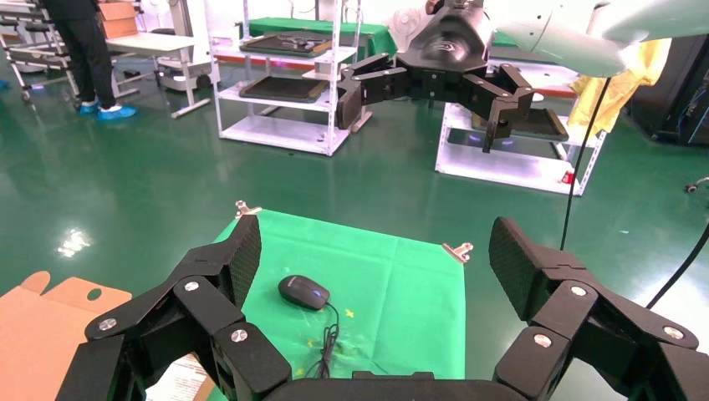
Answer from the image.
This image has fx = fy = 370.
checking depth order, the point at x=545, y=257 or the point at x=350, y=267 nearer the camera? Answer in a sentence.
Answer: The nearer one is the point at x=545, y=257.
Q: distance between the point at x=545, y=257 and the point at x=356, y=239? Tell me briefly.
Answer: About 764 mm.
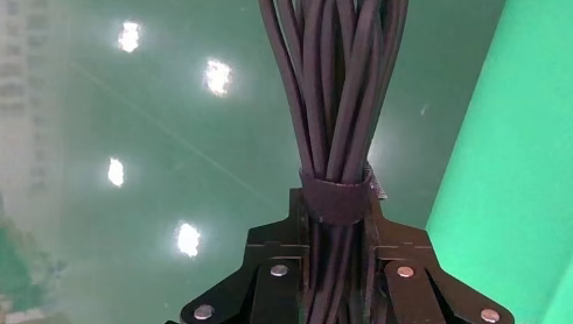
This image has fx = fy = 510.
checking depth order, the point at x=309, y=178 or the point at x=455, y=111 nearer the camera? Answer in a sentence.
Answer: The nearer one is the point at x=309, y=178.
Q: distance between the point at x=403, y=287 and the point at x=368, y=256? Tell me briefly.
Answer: About 26 mm.
